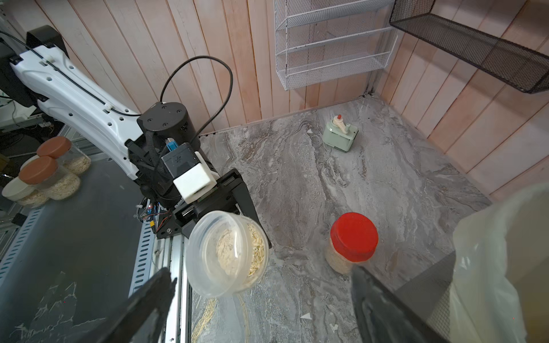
**Question:** How wide is the green crank sharpener @ (340,133) where the fingers would close on it, in mm? Reply in plain English.
**Answer:** It's about 86 mm across.

**Question:** Tell me the distance between the camera and the green crank sharpener @ (340,133). (in mm) Reply in plain English.
**Answer:** Around 543 mm.

**Question:** Which is further off, the red lid @ (353,233) or the jar @ (48,176)? Reply in plain English.
**Answer:** The jar.

